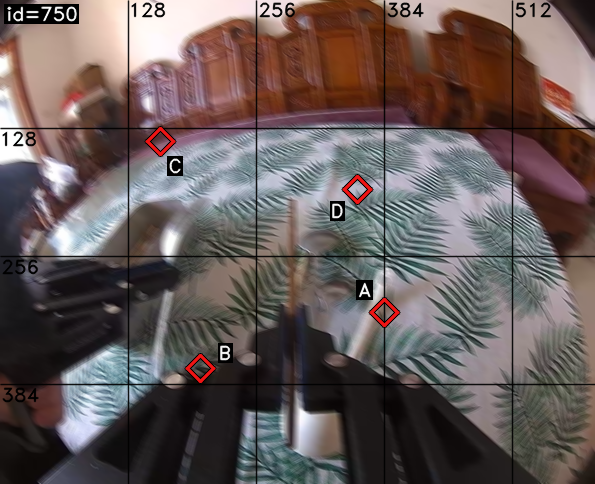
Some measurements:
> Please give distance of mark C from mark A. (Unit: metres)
1.837
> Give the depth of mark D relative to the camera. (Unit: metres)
0.333
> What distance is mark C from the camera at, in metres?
1.447
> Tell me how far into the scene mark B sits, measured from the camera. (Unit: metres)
0.181
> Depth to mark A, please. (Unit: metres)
0.195
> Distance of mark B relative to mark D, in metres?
0.297
